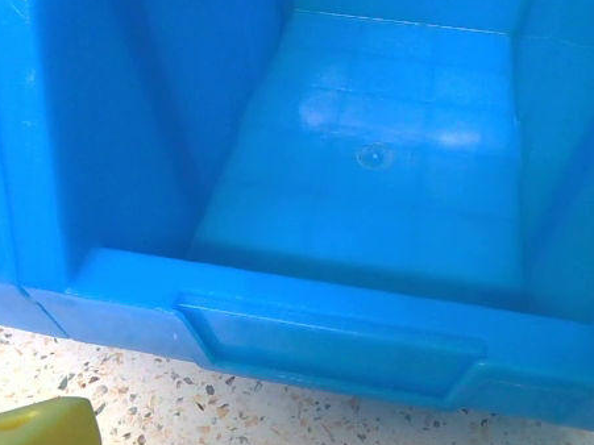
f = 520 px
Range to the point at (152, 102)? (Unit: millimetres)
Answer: 159 millimetres
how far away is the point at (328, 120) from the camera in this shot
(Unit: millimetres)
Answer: 242 millimetres
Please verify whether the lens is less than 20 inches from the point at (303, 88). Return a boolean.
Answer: true
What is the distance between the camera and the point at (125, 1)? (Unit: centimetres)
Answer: 13.8 centimetres
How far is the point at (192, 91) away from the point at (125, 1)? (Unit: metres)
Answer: 0.050 metres
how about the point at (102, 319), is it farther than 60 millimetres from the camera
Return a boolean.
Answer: true
